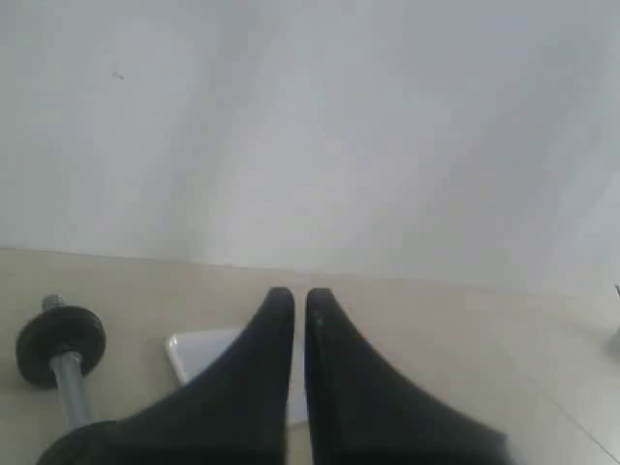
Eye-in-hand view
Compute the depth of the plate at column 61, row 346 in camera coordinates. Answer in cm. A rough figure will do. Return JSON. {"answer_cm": 54}
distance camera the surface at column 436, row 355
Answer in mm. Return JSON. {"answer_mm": 820}
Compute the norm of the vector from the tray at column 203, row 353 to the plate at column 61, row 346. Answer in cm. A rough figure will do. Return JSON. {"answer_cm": 21}
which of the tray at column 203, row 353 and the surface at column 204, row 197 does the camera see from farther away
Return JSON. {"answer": "surface at column 204, row 197"}
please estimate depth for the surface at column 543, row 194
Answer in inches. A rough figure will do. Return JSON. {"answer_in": 41}
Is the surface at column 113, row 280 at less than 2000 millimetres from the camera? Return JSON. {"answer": true}
